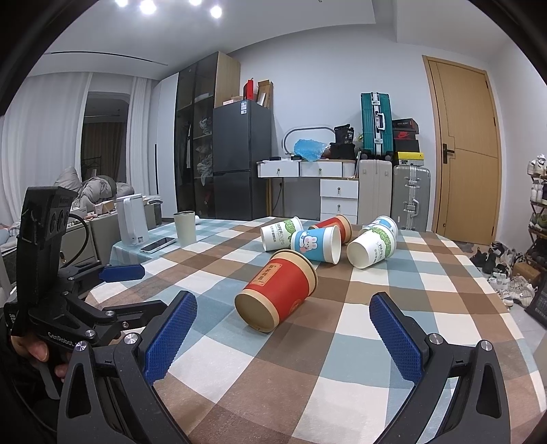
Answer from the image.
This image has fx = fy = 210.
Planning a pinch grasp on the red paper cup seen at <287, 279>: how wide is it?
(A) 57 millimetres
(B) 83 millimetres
(A)
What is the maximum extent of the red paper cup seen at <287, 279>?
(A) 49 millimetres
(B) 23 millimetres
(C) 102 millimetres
(C)
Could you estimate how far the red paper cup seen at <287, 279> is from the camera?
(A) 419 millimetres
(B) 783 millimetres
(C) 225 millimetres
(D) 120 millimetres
(C)
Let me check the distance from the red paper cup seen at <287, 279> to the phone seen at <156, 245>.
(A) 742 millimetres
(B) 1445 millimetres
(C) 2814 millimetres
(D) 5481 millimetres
(A)
